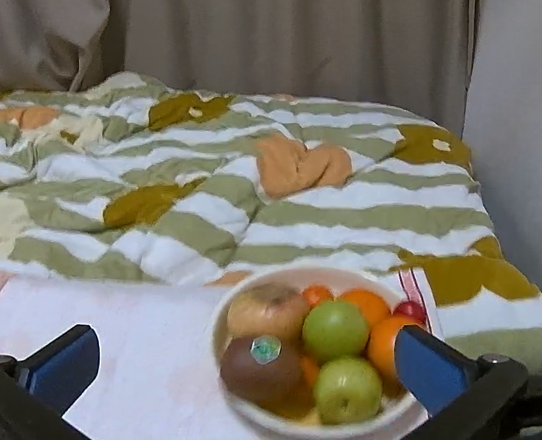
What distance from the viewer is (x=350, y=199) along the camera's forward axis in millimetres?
980

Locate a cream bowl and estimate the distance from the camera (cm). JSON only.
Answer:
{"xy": [374, 421], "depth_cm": 34.3}

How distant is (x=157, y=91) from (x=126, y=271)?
31.55 inches

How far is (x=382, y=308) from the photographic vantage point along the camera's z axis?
0.42 meters

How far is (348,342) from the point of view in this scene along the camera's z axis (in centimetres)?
37.1

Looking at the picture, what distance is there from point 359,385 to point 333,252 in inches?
19.02

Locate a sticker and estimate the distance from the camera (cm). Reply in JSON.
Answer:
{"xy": [266, 349], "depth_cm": 35.4}

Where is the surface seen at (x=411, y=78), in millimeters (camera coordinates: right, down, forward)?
(458, -457, 1494)

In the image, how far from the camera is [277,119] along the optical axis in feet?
4.10

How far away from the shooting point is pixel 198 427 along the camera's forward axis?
1.218 feet

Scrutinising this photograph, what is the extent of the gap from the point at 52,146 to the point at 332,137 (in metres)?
0.67

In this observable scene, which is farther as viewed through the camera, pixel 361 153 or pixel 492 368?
pixel 361 153

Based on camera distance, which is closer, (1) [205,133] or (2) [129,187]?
(2) [129,187]

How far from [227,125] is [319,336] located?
92.2 cm

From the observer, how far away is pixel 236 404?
14.08 inches

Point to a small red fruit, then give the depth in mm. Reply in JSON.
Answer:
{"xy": [410, 310], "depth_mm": 417}

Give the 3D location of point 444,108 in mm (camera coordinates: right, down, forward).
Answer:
(548, -348, 1441)

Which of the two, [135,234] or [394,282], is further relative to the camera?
[135,234]

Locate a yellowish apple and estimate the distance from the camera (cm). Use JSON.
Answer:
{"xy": [266, 314], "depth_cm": 39.2}

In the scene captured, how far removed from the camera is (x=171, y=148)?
1.12 m

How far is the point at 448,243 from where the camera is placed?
0.85 metres
